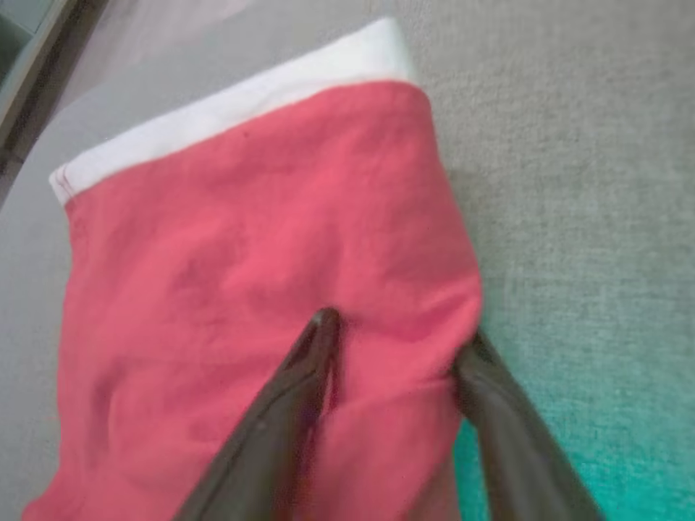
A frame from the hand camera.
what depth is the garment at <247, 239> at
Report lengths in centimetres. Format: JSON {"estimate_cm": 11.1}
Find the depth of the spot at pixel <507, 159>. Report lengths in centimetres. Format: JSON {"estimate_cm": 11.3}
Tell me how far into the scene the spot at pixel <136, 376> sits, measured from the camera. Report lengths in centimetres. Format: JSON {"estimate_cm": 11.6}
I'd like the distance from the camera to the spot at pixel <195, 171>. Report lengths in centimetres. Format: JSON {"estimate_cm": 12.0}
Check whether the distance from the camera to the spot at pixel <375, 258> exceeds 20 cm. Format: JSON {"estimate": false}
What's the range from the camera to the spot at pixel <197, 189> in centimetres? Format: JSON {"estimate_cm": 12.0}
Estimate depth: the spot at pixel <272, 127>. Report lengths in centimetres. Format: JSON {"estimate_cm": 10.6}
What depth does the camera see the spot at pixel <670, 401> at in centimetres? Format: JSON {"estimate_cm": 7.1}
